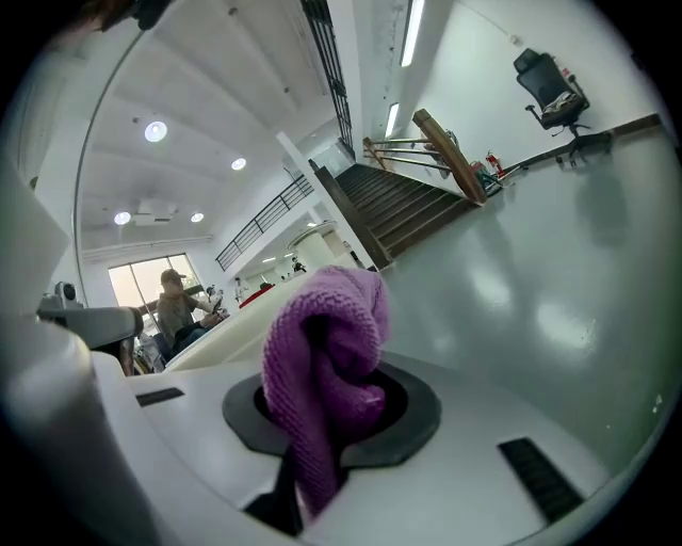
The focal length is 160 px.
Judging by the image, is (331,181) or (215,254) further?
(215,254)

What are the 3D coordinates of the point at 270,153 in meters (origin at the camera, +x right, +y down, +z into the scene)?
(-2.706, -4.592, 5.235)

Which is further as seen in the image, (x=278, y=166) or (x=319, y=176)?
(x=278, y=166)

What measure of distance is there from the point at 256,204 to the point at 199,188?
230.5 centimetres

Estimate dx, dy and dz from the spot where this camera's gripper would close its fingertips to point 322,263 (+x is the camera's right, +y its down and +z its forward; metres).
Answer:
(-0.155, -0.108, 1.459)

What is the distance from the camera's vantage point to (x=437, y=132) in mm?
1259

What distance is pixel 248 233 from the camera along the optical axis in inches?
241.41

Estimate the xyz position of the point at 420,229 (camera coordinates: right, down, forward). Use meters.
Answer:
(0.920, -0.449, 1.673)

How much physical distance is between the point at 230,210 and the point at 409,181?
283.47 inches

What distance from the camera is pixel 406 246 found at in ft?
5.687

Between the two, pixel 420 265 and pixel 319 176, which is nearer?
pixel 420 265

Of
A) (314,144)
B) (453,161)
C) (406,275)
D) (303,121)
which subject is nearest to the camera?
(406,275)

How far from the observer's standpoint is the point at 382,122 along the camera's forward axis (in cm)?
304.6

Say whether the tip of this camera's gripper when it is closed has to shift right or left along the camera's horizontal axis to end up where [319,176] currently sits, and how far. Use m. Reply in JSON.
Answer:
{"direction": "left", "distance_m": 0.207}

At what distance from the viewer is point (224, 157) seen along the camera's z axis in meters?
4.157

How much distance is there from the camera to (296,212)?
18.438 ft

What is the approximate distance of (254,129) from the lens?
156.73 inches

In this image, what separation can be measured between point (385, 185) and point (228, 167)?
5686 mm

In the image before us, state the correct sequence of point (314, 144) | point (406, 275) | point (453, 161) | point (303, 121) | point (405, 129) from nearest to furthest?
point (406, 275) < point (453, 161) < point (405, 129) < point (303, 121) < point (314, 144)

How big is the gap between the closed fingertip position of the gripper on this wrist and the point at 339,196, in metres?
1.703

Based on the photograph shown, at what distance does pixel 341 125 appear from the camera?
12.456 ft

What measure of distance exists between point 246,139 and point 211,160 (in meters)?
1.389

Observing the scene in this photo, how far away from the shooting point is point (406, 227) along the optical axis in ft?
6.121

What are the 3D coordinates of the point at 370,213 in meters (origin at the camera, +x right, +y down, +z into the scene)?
(0.520, -0.923, 2.553)

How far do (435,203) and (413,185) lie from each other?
28.37 inches

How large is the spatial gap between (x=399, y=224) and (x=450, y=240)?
84.3 cm
